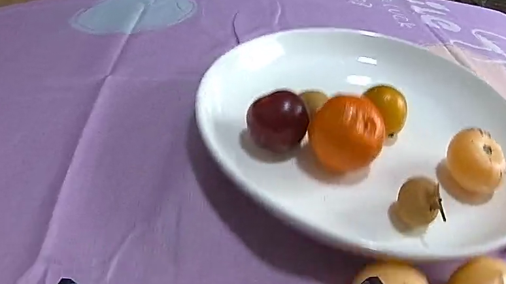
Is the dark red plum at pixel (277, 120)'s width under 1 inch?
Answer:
No.
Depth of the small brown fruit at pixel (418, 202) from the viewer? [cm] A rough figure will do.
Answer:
Roughly 21 centimeters.
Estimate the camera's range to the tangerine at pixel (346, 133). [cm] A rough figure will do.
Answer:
Roughly 23 centimeters.
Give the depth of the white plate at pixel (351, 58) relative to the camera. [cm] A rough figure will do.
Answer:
Roughly 35 centimeters.
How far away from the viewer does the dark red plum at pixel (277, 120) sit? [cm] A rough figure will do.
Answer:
Roughly 24 centimeters.
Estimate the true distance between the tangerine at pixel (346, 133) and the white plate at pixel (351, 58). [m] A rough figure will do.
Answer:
Roughly 0.15 meters.
